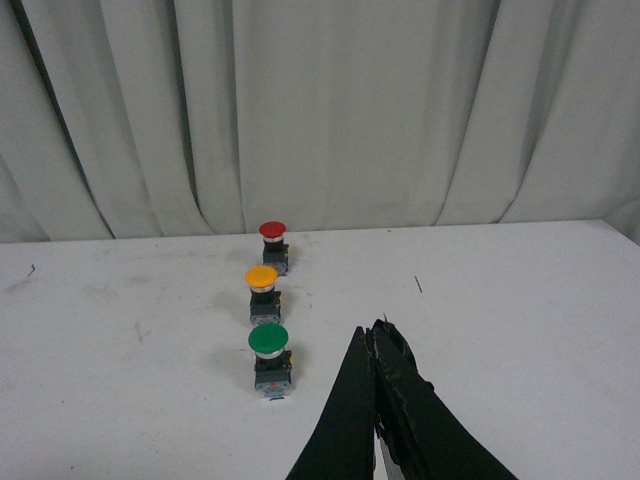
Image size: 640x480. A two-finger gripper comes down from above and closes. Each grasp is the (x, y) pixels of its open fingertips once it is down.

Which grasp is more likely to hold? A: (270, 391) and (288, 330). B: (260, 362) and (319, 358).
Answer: A

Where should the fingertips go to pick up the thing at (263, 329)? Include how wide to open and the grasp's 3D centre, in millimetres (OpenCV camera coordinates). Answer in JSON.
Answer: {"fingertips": [[241, 358], [300, 355]], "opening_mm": 57, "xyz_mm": [-49, 111, 394]}

